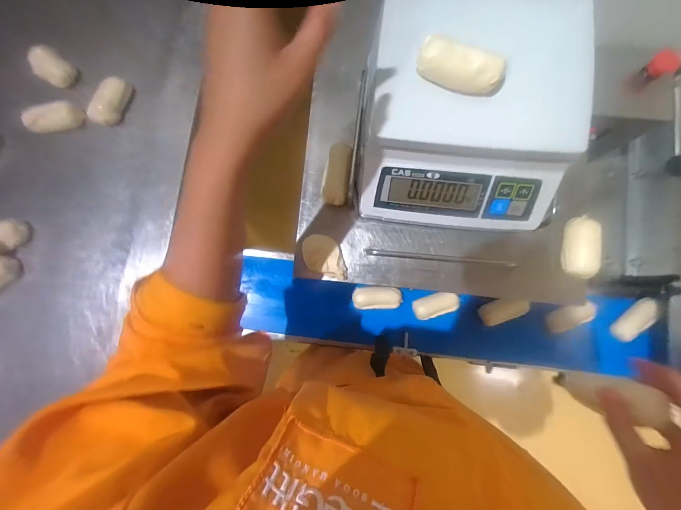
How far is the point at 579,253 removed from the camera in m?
0.423

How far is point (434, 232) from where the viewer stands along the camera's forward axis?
0.449 m

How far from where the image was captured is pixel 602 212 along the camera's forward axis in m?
0.701

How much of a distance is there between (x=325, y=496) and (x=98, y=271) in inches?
22.29

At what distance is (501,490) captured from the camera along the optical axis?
0.186 meters

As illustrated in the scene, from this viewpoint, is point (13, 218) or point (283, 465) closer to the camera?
point (283, 465)

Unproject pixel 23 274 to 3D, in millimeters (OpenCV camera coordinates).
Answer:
(-558, 34, 541)

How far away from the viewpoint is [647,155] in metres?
0.624

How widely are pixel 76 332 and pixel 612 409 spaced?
0.793 m

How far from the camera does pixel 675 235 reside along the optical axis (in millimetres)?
584

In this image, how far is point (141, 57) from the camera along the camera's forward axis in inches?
22.25

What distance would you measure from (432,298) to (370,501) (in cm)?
47.7

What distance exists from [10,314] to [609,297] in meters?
1.188

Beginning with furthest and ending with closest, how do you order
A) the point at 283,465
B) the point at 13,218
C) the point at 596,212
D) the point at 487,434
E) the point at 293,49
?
the point at 596,212, the point at 13,218, the point at 487,434, the point at 293,49, the point at 283,465

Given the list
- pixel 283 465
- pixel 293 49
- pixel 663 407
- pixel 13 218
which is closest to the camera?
pixel 283 465

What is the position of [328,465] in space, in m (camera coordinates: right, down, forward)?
(-0.007, 0.122, 0.179)

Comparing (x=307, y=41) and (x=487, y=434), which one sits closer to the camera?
(x=307, y=41)

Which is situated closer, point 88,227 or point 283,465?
point 283,465

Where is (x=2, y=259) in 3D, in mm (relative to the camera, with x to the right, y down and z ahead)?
(-582, 8, 528)

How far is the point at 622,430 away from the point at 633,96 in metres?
0.566

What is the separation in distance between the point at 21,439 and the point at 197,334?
0.111m

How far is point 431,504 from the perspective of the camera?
0.553 ft

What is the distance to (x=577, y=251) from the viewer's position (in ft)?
1.392
